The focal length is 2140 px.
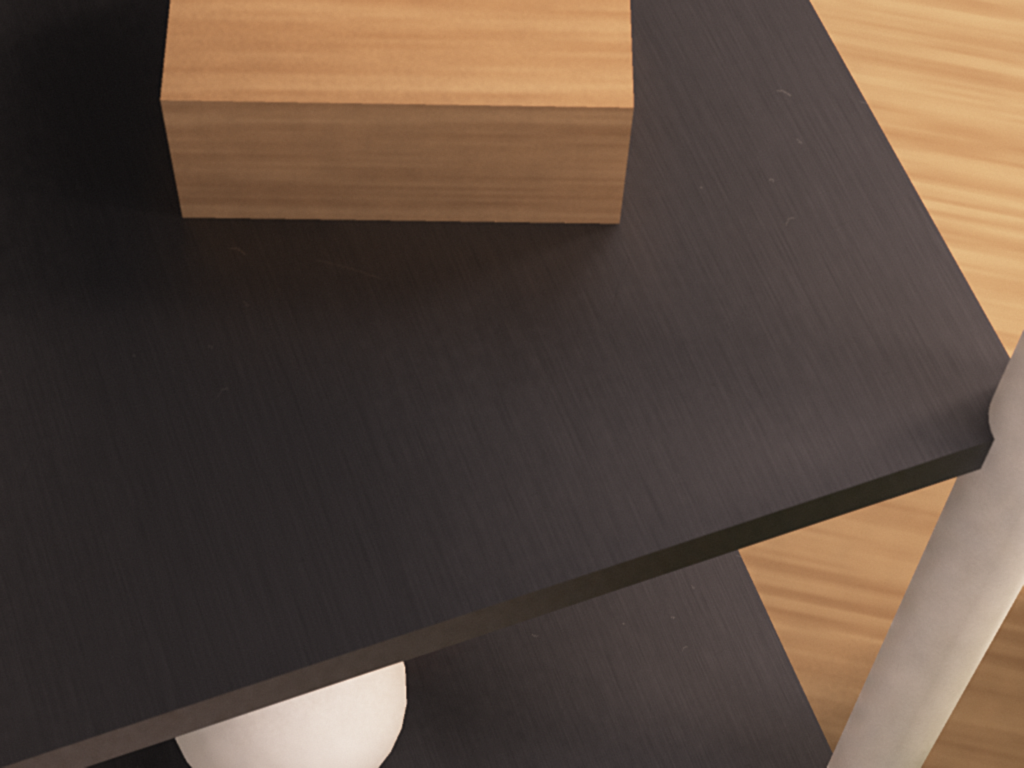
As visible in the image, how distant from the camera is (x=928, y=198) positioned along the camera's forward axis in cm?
64.1

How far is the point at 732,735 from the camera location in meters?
0.54

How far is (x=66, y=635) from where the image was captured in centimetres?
34.1

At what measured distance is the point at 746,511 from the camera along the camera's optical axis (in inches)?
13.97

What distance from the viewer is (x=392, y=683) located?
19.85 inches

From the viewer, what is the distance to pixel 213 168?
14.49 inches

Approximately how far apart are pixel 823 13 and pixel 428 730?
0.893 ft

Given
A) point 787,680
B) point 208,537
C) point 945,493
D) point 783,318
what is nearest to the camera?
point 208,537

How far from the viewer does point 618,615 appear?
559mm

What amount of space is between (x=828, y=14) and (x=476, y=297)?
33.5 centimetres

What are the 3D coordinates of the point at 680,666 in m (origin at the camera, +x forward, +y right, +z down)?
(0.553, 0.044, 0.073)

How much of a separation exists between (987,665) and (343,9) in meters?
0.29

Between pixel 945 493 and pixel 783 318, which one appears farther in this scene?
pixel 945 493

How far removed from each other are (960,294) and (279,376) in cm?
12.0

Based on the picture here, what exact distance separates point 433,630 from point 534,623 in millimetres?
214

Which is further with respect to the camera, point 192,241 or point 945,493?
point 945,493

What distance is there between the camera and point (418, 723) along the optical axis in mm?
543

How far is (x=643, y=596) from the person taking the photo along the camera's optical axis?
1.844 feet

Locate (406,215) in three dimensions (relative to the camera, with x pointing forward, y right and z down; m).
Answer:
(0.381, -0.019, -0.030)

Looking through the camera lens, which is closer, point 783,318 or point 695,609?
point 783,318

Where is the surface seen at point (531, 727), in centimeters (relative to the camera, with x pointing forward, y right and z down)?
(54.3, 0.5, 8.7)

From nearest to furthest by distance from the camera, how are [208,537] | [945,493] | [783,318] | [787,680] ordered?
[208,537], [783,318], [787,680], [945,493]

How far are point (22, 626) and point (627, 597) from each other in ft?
0.81
